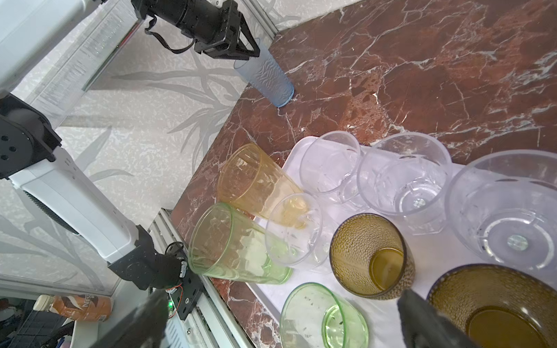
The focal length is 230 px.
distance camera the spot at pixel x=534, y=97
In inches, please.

10.1 in.

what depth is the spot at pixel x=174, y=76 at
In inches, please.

I'd estimate 29.1 in.

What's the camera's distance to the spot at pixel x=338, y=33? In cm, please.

That's 57.2 cm.

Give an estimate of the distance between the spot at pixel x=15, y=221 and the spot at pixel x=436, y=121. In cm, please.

It comes to 94.1 cm.

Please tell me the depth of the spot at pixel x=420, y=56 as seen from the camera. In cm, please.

Approximately 38.0 cm.

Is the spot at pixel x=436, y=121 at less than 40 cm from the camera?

Yes

